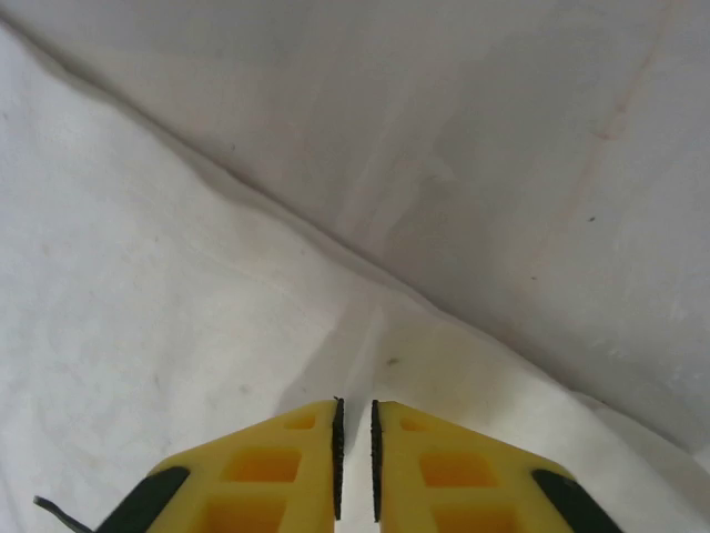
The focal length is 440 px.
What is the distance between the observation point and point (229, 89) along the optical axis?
0.110 metres

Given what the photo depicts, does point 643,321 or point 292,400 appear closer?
point 643,321

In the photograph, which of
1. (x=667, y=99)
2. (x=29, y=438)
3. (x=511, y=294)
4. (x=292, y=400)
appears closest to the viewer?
(x=667, y=99)

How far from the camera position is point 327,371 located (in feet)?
0.414

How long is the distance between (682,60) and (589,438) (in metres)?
0.082

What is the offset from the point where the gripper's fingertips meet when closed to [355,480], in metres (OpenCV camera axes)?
(-0.001, 0.034, 0.044)

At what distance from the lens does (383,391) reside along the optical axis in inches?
4.75

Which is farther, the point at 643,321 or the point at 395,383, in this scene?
the point at 395,383

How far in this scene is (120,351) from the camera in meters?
0.157

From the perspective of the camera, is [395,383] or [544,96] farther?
[395,383]

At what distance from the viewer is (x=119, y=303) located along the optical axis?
0.489ft

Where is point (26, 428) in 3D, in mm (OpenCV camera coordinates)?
(-150, 74, 198)

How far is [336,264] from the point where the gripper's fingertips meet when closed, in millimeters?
39

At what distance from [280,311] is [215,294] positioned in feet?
0.073

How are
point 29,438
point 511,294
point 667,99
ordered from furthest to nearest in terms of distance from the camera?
1. point 29,438
2. point 511,294
3. point 667,99

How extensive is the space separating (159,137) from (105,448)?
136mm

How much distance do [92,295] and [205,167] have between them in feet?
0.235

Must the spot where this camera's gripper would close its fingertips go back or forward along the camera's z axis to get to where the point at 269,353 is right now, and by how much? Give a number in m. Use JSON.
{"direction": "forward", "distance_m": 0.039}

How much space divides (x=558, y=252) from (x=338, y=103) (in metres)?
0.060

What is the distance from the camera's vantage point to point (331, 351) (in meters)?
0.123

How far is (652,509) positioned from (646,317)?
5.0cm

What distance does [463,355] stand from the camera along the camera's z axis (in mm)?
109

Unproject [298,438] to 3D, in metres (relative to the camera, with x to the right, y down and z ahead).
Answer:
(-0.009, 0.029, 0.073)

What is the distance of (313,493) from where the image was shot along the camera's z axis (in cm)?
5.8

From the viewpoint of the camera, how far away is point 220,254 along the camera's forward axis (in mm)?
127

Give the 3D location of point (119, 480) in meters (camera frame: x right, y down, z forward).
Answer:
(-0.101, 0.092, 0.186)

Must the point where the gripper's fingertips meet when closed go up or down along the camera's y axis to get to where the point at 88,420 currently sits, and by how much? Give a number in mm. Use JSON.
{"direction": "down", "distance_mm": 30}
